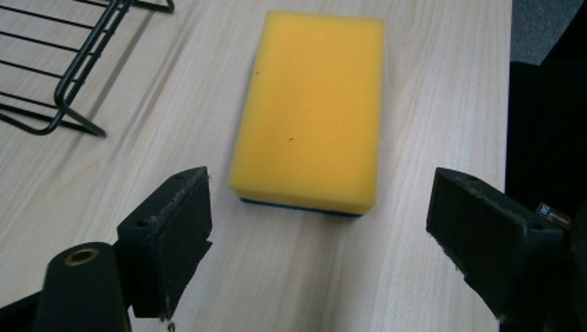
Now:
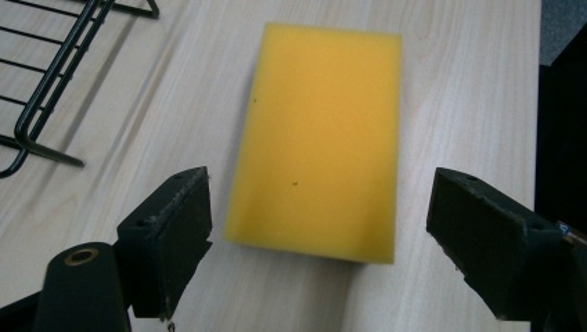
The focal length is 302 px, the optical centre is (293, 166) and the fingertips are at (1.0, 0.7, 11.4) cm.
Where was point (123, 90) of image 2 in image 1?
[142, 73]
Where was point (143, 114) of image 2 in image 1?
[159, 92]
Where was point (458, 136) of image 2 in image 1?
[438, 111]
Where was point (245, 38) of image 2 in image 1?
[250, 29]
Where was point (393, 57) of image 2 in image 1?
[377, 37]
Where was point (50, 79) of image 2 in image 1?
[82, 57]
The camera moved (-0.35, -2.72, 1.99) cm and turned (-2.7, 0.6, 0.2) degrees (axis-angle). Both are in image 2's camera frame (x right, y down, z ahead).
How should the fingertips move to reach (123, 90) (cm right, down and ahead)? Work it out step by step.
Same point in image 1: (142, 73)
Lens distortion: small
With the camera's turn undone = (142, 73) rotated by (2.7, -0.6, -0.2) degrees = (135, 57)
Parallax in y = 57 - 90 = -33 px
Pixels from centre = 57 - 166 = -109 px
Depth = (focal length * move down - pixels from centre * move ahead) / parallax = (302 * (-2.72) - (-109) * 1.99) / (-33) = (-821.44 - (-216.91)) / (-33) = -604.53 / (-33) = 18.3 cm
Right of the camera = (x - centre x) * depth / focal length = (123 - 293) * 18.3 / 302 = -10.3 cm
Down from the camera = (y - centre y) * depth / focal length = (90 - 166) * 18.3 / 302 = -4.6 cm
From the fingertips = (right, down, depth) - fingertips = (-10.3, -4.6, 18.3) - (1.0, 0.7, 11.4) = (-11.3, -5.3, 6.9) cm
Between the fingers? no
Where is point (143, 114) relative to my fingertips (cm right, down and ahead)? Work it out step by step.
Same point in image 1: (159, 92)
Lens distortion: small
With the camera's turn undone = (159, 92) rotated by (2.7, -0.6, -0.2) degrees = (153, 77)
Parallax in y = 77 - 114 = -37 px
Pixels from centre = 77 - 166 = -89 px
Depth = (focal length * move down - pixels from centre * move ahead) / parallax = (302 * (-2.72) - (-89) * 1.99) / (-37) = (-821.44 - (-177.11)) / (-37) = -644.33 / (-37) = 17.4 cm
Right of the camera = (x - centre x) * depth / focal length = (143 - 293) * 17.4 / 302 = -8.6 cm
Down from the camera = (y - centre y) * depth / focal length = (114 - 166) * 17.4 / 302 = -3.0 cm
From the fingertips = (right, down, depth) - fingertips = (-8.6, -3.0, 17.4) - (1.0, 0.7, 11.4) = (-9.6, -3.7, 6.0) cm
Between the fingers? no
